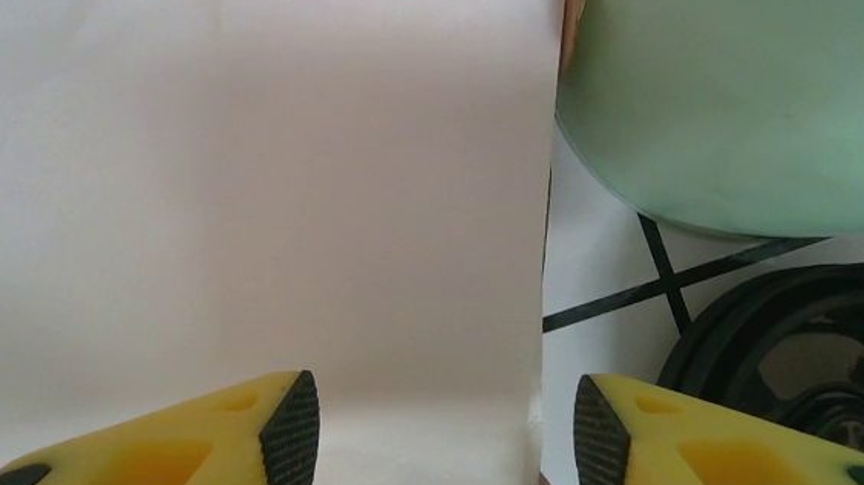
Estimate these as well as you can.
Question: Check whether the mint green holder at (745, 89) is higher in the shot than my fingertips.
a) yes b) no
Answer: a

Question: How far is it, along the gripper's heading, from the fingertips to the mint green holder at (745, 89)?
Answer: 0.8cm

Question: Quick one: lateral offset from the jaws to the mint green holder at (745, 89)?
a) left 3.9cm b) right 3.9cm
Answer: b

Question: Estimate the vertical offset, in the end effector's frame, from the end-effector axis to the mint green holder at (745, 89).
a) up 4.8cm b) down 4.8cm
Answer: a

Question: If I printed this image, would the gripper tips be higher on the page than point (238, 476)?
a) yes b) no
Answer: a

